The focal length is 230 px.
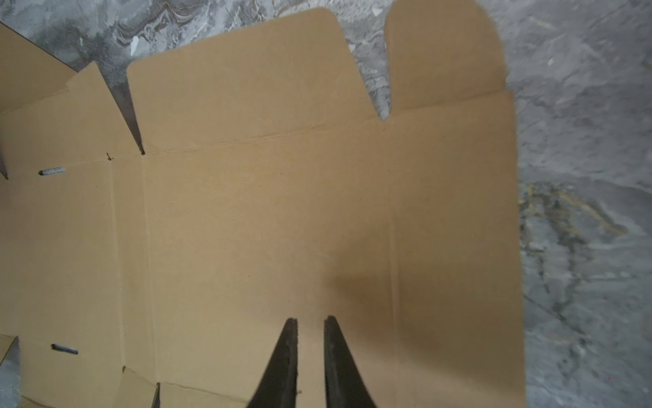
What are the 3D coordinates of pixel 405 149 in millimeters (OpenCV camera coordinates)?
(45, -22, 108)

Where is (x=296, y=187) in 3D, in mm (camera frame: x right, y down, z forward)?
(-8, -6, 126)

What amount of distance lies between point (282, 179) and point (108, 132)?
14.3cm

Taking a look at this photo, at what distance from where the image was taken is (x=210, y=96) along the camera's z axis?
0.456 ft

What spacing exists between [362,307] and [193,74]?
0.16 m

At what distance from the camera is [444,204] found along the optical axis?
0.338 feet

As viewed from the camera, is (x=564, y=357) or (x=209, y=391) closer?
(x=564, y=357)

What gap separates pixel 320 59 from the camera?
0.387ft

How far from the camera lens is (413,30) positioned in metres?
0.10

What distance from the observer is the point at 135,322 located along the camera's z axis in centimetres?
16.9

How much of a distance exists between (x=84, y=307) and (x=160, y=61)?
0.639ft

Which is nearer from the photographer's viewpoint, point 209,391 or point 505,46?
point 505,46

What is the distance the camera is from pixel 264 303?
134 mm

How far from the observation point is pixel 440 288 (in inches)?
4.11

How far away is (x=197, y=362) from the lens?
0.15m

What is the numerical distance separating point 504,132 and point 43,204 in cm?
33.8

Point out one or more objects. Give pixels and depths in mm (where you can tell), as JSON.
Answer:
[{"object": "grey marbled tabletop", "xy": [581, 177]}, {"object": "paper box", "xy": [264, 218], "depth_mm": 132}]
